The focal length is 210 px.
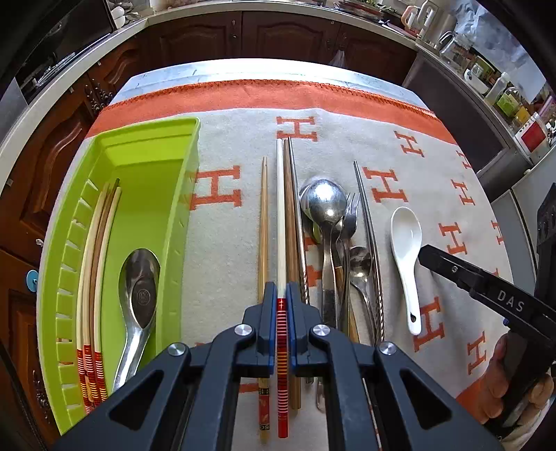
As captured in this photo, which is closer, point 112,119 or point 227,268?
point 227,268

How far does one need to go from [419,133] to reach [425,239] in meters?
0.210

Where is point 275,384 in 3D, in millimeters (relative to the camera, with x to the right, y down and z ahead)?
(-1, 104, 123)

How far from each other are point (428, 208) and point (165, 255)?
261 mm

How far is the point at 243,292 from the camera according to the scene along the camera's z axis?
14.7cm

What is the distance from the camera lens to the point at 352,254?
0.158 metres

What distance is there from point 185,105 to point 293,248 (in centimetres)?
22.9

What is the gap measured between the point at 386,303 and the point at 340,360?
0.379 feet

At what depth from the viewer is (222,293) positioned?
14.5cm

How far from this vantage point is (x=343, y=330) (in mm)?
136

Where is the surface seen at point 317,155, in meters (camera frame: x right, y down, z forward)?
(0.042, -0.083, 0.207)

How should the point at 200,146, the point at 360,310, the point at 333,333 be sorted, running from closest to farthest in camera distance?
the point at 333,333
the point at 360,310
the point at 200,146

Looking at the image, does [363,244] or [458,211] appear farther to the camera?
[458,211]

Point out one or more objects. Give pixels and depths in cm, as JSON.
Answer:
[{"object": "chopstick", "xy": [280, 215], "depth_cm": 16.9}, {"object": "tray", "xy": [153, 146], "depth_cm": 16.4}]

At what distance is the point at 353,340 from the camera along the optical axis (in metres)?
0.135

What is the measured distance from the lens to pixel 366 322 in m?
0.147

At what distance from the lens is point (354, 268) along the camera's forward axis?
0.511 feet

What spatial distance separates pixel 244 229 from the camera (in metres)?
0.166
